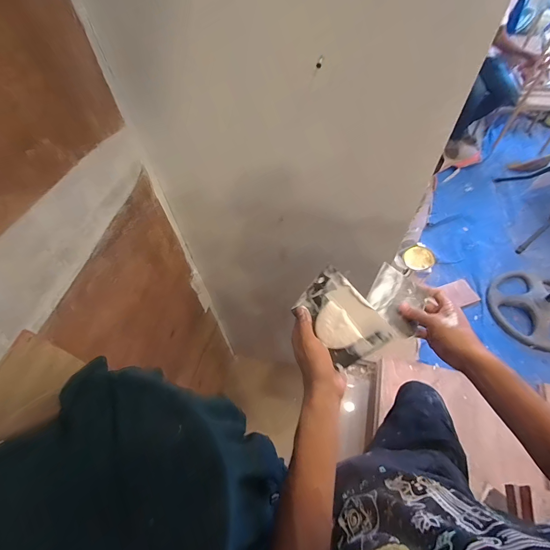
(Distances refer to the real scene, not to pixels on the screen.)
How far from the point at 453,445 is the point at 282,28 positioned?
0.848 meters

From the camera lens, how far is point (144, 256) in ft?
2.217

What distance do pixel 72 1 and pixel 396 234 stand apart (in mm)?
637

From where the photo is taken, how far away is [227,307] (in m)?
1.083

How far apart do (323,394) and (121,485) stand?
0.243m

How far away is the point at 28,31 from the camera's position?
1.209ft

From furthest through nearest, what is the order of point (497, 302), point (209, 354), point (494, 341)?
point (497, 302)
point (494, 341)
point (209, 354)

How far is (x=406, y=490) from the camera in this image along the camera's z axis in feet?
1.282

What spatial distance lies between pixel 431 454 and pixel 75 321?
2.281 ft

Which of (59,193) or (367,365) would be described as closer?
(59,193)

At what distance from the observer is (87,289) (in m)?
0.523

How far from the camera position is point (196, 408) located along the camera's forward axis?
335mm

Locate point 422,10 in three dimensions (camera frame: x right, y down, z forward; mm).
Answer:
(196, -351, 409)

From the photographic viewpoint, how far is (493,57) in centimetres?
203.3

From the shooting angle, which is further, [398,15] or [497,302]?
[497,302]

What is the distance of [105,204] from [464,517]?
648mm

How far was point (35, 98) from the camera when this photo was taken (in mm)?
390

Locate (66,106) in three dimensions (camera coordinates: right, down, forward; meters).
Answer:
(-0.291, -0.234, 0.429)

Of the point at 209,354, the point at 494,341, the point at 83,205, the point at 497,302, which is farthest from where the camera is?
the point at 497,302

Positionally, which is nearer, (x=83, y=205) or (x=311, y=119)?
(x=83, y=205)

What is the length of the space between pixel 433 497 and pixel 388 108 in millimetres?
555

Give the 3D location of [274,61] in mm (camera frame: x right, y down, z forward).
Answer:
(0, -373, 540)

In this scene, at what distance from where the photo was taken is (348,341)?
409mm
